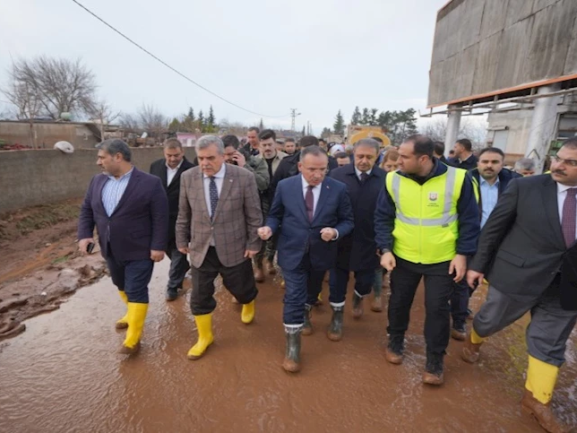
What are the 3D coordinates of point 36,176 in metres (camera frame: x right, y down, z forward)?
(-6.85, -1.10, 8.42)

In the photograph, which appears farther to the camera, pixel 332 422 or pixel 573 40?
pixel 573 40

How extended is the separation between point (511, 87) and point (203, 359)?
41.1 ft

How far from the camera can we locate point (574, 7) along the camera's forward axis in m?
8.80

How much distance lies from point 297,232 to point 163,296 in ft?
7.49

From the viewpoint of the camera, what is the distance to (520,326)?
3782 mm

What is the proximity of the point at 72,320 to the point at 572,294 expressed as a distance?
448 cm

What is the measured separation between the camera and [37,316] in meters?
3.54

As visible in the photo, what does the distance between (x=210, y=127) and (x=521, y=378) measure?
41619 mm

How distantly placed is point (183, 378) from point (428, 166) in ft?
8.55

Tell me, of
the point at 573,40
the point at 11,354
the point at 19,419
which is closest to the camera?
the point at 19,419

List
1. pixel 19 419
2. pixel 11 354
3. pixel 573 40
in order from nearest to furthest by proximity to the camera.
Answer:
pixel 19 419 → pixel 11 354 → pixel 573 40

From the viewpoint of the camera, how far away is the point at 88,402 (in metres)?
2.38

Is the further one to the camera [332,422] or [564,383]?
[564,383]

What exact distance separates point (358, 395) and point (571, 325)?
1549 mm

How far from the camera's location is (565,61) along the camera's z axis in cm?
907

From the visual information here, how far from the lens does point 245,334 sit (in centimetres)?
340

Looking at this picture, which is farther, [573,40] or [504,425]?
[573,40]

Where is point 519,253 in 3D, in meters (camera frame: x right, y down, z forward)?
(1.61, 0.26, 2.42)

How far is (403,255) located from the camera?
2.77m

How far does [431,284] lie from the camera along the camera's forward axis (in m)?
2.68

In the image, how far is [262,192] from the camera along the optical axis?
4.63 metres

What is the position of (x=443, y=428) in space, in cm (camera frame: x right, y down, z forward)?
(106, 147, 236)
